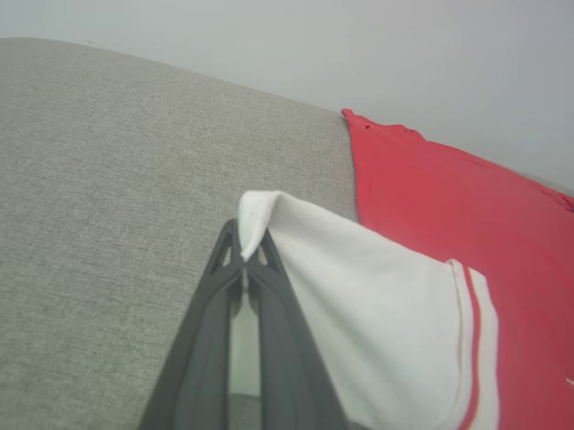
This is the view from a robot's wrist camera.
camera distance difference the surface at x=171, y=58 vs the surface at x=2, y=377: 41 cm
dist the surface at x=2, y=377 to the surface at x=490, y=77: 69 cm
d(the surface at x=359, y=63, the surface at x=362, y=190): 36 cm
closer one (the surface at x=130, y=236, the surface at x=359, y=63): The surface at x=130, y=236
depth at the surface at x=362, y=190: 25 cm
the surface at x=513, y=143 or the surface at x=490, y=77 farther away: The surface at x=513, y=143
